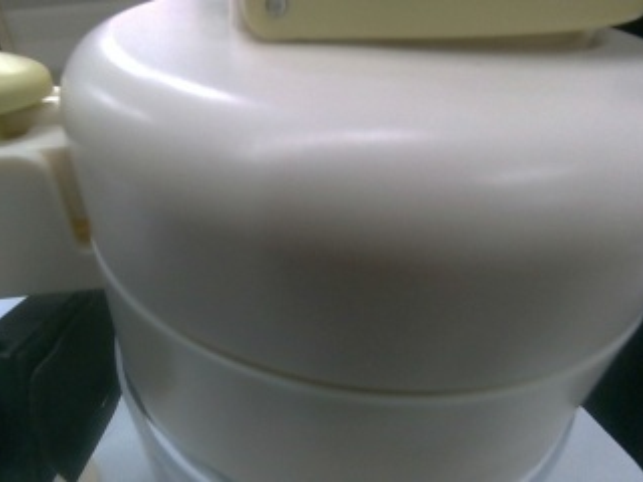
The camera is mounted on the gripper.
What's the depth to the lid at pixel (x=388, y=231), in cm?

about 4cm

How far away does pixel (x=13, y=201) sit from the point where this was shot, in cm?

about 5cm

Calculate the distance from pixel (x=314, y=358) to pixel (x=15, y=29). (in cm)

about 136cm

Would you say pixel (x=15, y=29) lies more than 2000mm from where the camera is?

no

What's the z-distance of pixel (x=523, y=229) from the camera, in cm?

about 4cm

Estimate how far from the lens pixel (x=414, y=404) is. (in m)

about 0.05m

